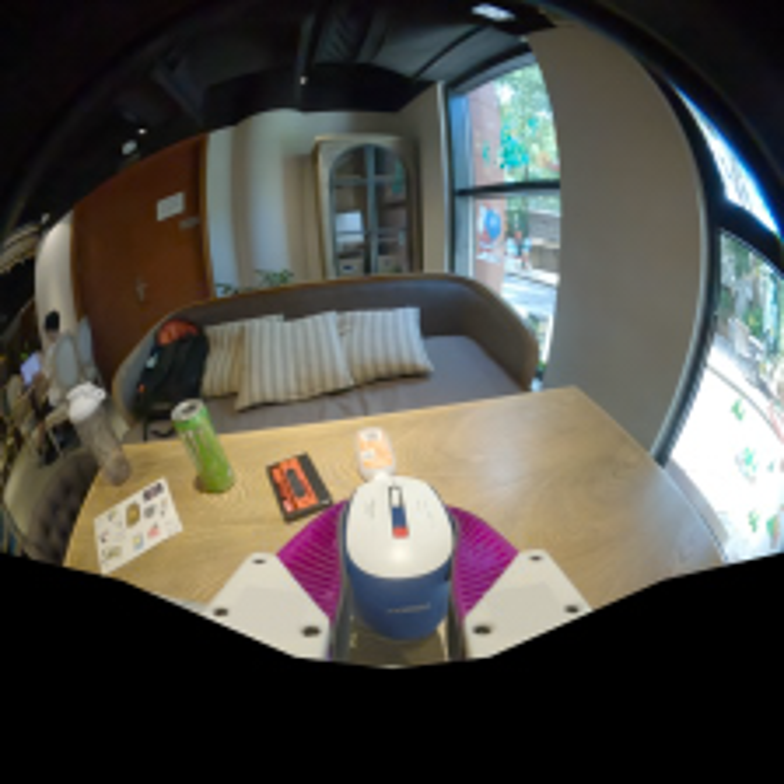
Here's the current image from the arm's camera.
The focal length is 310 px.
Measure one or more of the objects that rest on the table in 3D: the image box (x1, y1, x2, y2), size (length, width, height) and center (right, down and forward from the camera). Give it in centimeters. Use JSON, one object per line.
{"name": "orange and black cassette", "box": [266, 455, 332, 522], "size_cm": [11.0, 7.4, 1.7], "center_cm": [-14.5, 14.7, 43.7]}

